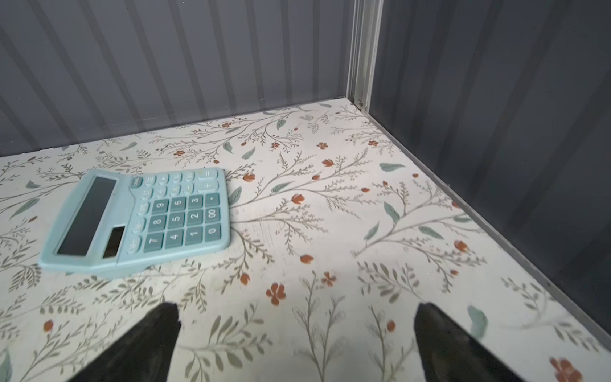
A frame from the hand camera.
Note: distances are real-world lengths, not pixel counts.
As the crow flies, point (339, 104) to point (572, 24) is 11.8 in.
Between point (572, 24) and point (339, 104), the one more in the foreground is point (572, 24).
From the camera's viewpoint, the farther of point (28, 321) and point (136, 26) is point (136, 26).
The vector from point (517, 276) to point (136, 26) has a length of 21.2 in.
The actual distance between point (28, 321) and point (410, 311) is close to 12.0 in.
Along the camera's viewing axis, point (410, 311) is 7.8 in out.
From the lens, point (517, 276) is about 8.4 in away.
